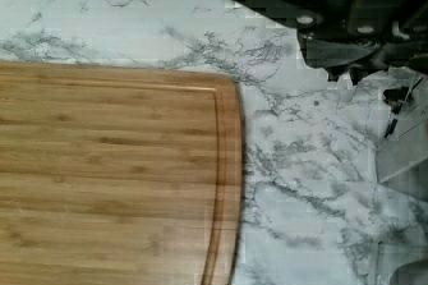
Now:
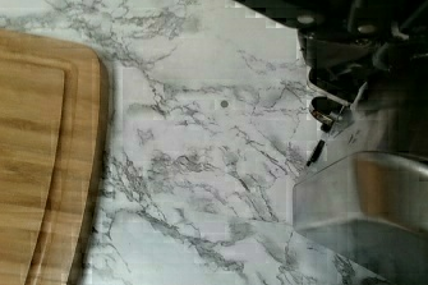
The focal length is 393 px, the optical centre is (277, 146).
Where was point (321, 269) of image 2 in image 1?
[399, 211]
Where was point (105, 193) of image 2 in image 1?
[247, 172]
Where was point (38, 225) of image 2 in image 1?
[213, 195]
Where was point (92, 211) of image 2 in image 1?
[242, 184]
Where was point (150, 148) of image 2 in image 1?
[271, 140]
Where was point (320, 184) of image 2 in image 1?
[402, 144]
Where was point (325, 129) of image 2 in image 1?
[395, 111]
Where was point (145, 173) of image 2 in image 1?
[270, 156]
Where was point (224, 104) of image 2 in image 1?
[316, 103]
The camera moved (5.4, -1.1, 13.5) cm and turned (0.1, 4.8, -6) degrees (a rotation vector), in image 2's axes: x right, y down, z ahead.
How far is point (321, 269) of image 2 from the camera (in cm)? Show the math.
In image 1: (399, 211)
Lens distortion: small
Corrected for the turn = (399, 211) rotated by (-0.1, -4.8, 6) degrees = (357, 221)
Disparity in y = 221 - 269 = -48 px
Pixels from centre = 221 - 146 = 75 px
Depth = (focal length * move down - pixels from centre * move ahead) / disparity = (393 * (-1.1) - 75 * 13.5) / (-48) = (-432.3 - 1012.5) / (-48) = -1444.8 / (-48) = 30.1 cm
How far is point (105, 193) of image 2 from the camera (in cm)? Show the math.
In image 1: (247, 172)
Lens distortion: small
Corrected for the turn = (247, 172) rotated by (-0.1, -4.8, 6) degrees = (211, 168)
Disparity in x = 211 - 105 = 106 px
Pixels from centre = 211 - 277 = -66 px
Depth = (focal length * move right - pixels from centre * move ahead) / disparity = (393 * 5.4 - (-66) * 13.5) / 106 = (2122.2 - (-891)) / 106 = 3013.2 / 106 = 28.4 cm
